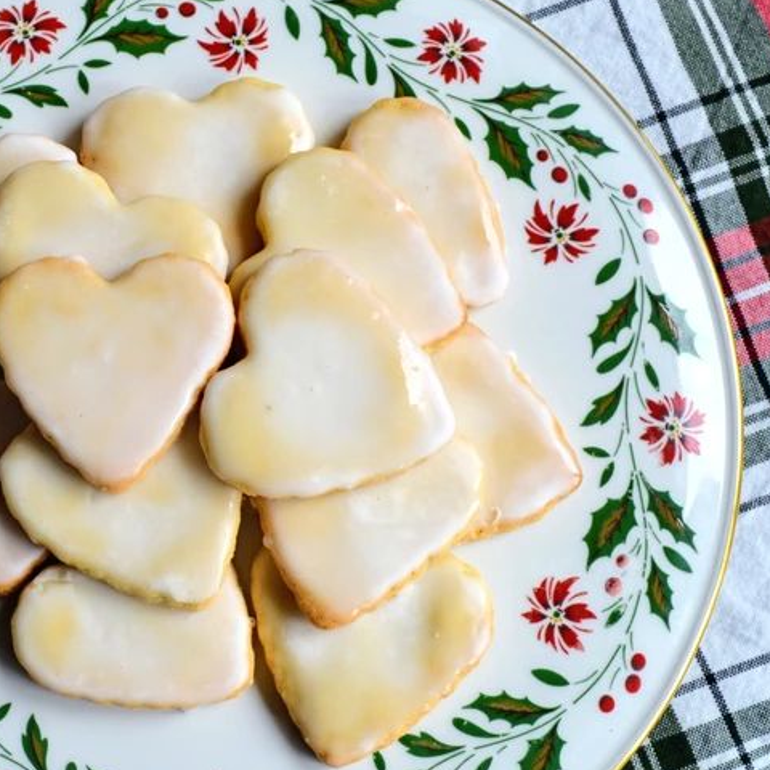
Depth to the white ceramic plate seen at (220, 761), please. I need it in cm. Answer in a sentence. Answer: The camera sees the white ceramic plate seen at (220, 761) at a depth of 54.8 centimeters.
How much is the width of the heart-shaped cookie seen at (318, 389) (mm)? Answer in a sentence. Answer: A grasp on the heart-shaped cookie seen at (318, 389) requires a jaw opening of about 59 millimeters.
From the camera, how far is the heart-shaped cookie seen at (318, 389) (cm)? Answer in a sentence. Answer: Seen from the camera, the heart-shaped cookie seen at (318, 389) lies at a depth of 51.2 centimeters.
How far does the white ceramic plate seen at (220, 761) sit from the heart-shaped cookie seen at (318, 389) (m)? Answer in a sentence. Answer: The 3D distance between the heart-shaped cookie seen at (318, 389) and the white ceramic plate seen at (220, 761) comes to 0.108 meters.
